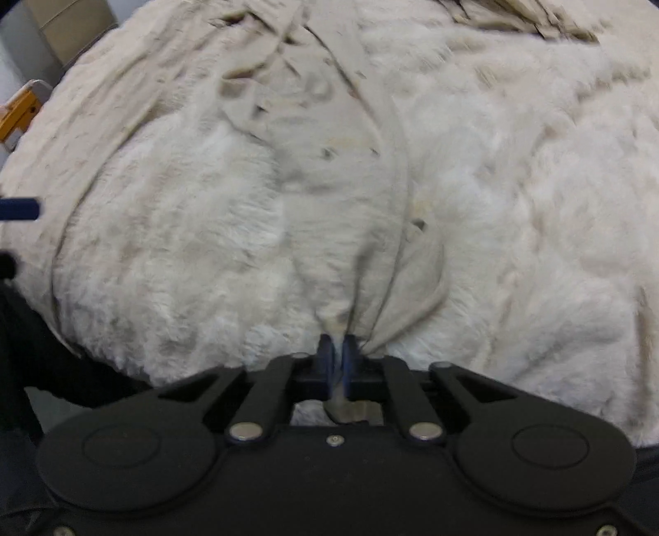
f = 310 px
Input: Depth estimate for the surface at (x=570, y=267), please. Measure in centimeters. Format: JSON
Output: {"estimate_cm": 16.5}
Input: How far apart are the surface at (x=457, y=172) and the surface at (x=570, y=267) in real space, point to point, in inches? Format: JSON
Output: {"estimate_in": 4.3}
